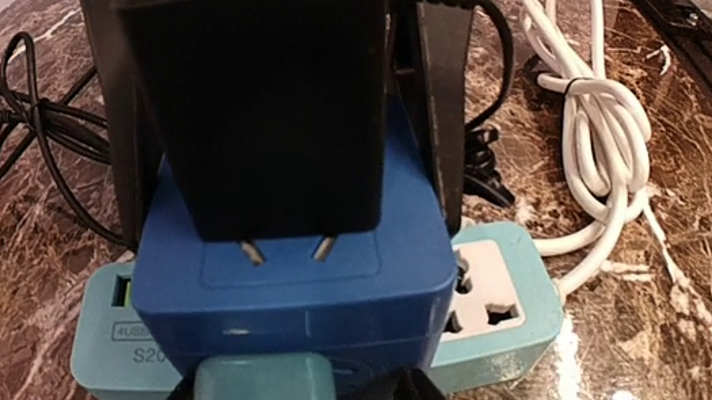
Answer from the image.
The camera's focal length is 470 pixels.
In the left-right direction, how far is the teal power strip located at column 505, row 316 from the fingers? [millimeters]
62mm to the right

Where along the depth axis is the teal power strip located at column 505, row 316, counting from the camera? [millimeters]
127mm

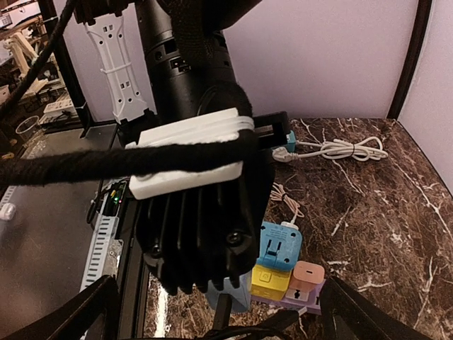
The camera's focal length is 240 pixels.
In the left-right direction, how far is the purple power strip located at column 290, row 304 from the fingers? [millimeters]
99mm to the right

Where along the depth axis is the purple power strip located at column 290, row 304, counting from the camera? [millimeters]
299mm

